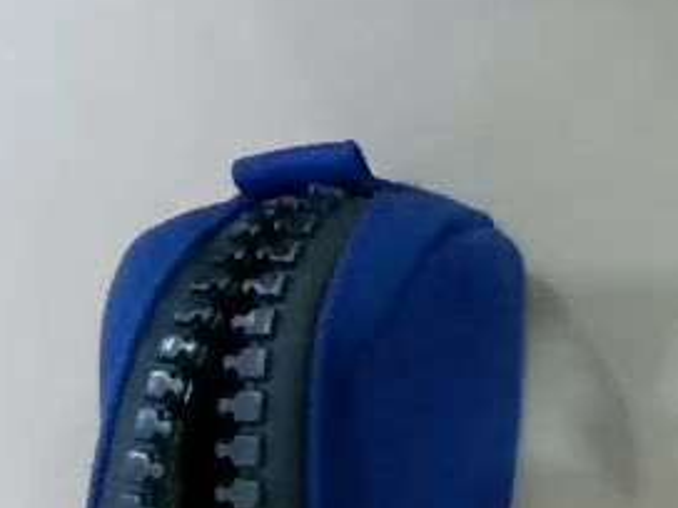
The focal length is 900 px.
Q: In this picture, how far from the camera is the navy pouch near <395, 484>?
A: 183 millimeters
Q: How far is the point at <41, 235> away from the navy pouch near <395, 484>?
A: 175 millimeters
Q: Tell me the distance between the camera and the point at <502, 327>.
A: 222 millimeters
